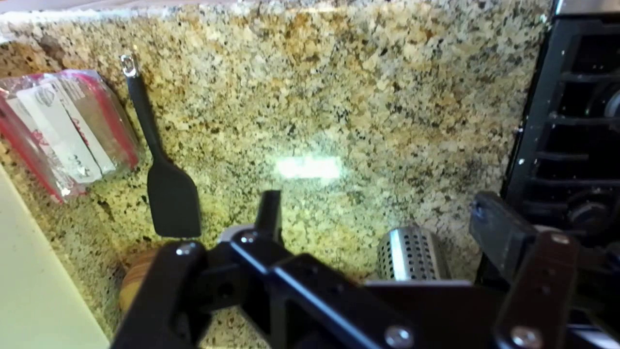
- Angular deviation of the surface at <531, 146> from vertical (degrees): 76
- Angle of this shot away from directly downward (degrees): 33
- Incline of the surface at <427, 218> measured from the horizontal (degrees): 0
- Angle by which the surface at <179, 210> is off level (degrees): 3
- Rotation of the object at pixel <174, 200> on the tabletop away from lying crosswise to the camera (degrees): 86
